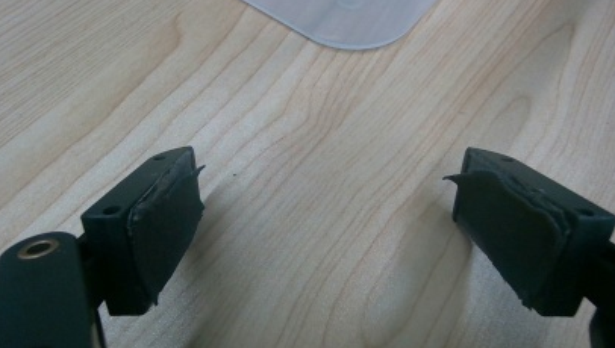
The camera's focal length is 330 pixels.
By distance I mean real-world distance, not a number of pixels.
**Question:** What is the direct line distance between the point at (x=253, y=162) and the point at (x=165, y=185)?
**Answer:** 3.8 cm

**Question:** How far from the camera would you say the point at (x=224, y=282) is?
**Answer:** 9.3 cm

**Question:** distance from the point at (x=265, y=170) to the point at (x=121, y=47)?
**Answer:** 8.0 cm

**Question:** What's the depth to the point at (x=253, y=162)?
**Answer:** 10.9 cm

